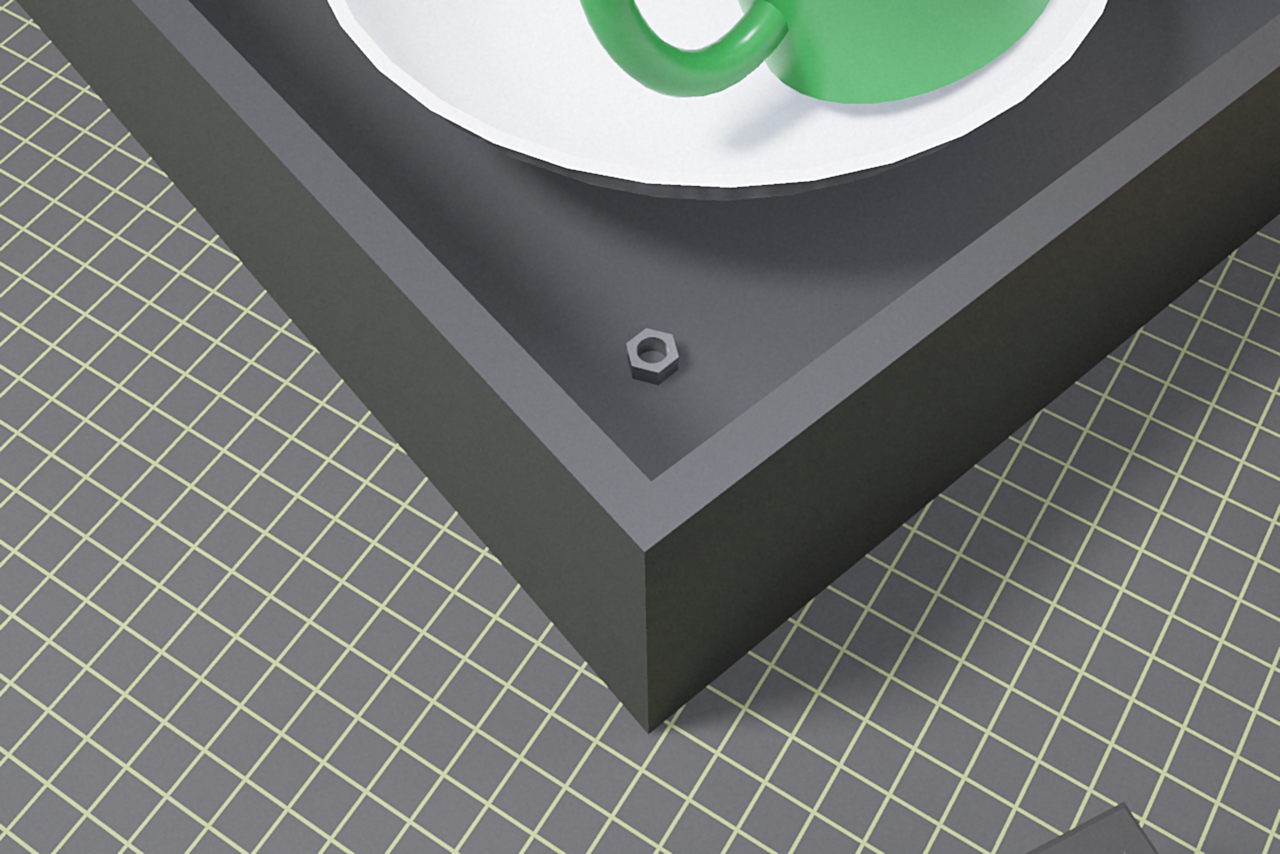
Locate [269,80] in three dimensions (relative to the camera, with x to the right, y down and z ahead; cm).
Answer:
(-8.8, -8.3, 31.3)

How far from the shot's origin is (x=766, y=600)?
224mm

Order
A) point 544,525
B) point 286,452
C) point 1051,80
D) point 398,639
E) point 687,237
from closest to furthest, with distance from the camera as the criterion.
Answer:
point 544,525
point 398,639
point 286,452
point 687,237
point 1051,80

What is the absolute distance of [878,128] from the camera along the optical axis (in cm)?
28.9

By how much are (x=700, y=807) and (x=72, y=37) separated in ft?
0.713

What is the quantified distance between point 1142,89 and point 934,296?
0.503ft

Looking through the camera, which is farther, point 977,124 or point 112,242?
point 112,242

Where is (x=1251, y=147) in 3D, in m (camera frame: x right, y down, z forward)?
(0.110, -0.050, 0.235)

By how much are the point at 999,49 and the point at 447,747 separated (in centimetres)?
18.1

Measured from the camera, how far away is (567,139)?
28.9cm

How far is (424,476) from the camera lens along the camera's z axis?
0.854 feet

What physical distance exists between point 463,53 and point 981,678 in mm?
177

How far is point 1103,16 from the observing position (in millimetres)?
320

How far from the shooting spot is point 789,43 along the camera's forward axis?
0.282m

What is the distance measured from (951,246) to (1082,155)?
42 mm

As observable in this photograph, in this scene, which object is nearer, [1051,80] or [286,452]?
[286,452]

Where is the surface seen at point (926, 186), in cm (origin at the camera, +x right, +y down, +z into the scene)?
(6.4, -5.4, 29.3)

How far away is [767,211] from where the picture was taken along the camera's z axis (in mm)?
290

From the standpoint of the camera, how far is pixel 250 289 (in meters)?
0.285

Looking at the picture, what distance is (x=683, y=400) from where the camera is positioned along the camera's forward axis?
0.870ft

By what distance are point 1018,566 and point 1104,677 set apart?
25 millimetres

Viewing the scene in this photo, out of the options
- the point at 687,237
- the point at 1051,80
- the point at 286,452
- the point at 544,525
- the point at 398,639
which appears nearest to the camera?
the point at 544,525

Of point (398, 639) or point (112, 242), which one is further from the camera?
point (112, 242)
